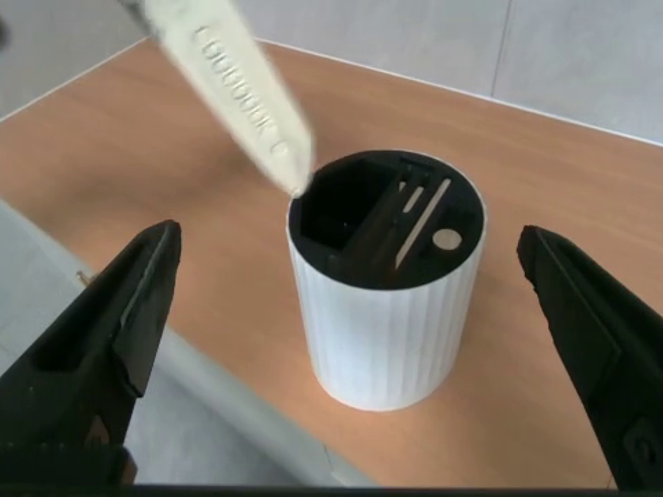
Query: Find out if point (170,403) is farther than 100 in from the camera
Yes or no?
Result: no
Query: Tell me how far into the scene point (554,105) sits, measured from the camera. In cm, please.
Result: ~70.7 cm
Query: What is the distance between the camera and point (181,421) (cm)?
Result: ~132.9 cm
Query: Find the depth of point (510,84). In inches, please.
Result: ~28.7 in
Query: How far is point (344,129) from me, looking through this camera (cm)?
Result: ~76.4 cm
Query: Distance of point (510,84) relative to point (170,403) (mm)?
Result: ~1250 mm
